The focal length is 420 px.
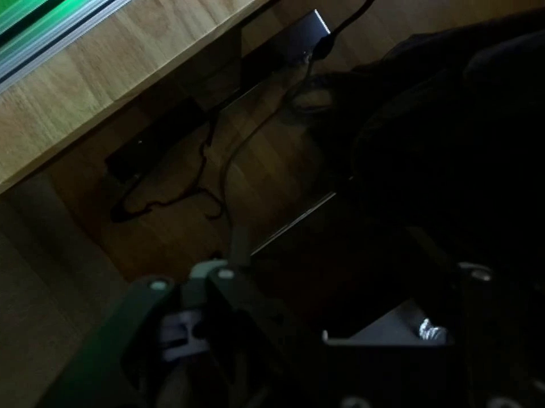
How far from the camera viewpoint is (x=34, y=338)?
0.664m

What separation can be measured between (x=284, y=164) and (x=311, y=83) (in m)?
0.223

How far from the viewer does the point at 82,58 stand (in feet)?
1.256

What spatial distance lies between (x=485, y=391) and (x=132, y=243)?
1113 mm

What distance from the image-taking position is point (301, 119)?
1.119m

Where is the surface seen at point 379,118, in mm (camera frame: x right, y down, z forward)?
(227, -183, 905)

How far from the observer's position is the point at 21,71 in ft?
1.230

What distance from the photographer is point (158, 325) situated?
10.2cm

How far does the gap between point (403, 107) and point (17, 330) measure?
0.808 m

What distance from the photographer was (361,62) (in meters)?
1.125

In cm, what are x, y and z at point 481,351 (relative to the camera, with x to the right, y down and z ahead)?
(4.3, 3.1, 8.9)

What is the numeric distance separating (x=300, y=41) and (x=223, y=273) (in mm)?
1030

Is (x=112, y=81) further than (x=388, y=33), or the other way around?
(x=388, y=33)

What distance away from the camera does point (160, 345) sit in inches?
4.05

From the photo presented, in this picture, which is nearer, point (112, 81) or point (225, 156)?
point (112, 81)

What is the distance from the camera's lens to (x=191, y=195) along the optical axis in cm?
111.0
